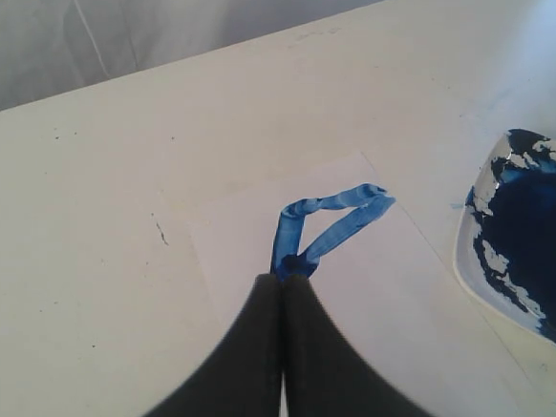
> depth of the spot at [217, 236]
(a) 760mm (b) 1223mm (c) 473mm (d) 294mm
(c)
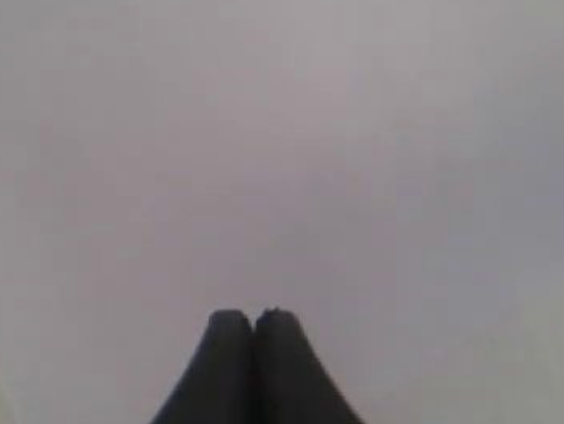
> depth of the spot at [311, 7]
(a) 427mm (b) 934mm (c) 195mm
(c)
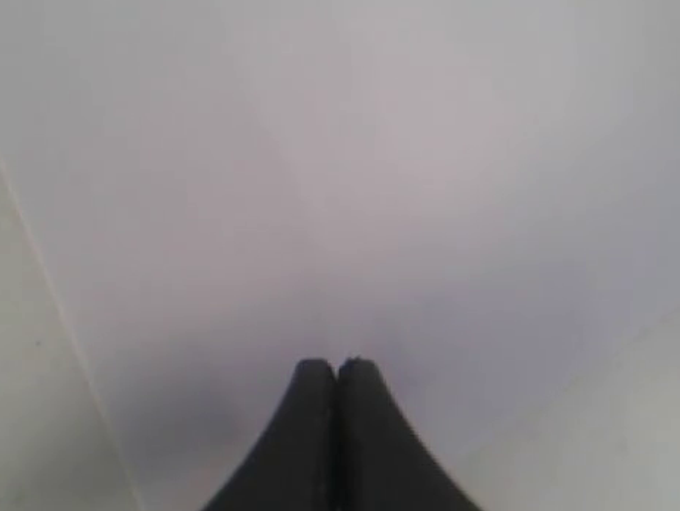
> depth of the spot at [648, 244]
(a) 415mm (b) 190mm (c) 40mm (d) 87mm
(b)
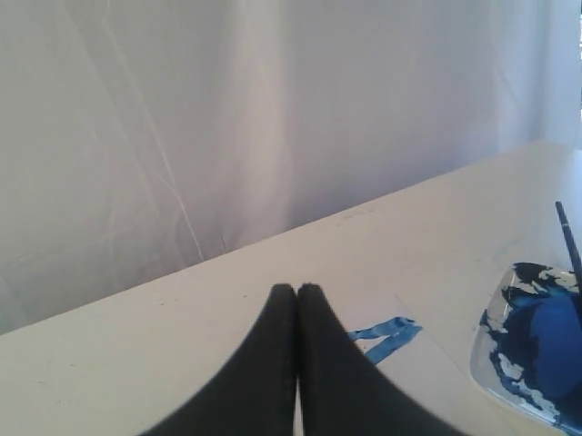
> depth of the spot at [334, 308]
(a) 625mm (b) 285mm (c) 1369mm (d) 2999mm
(a)
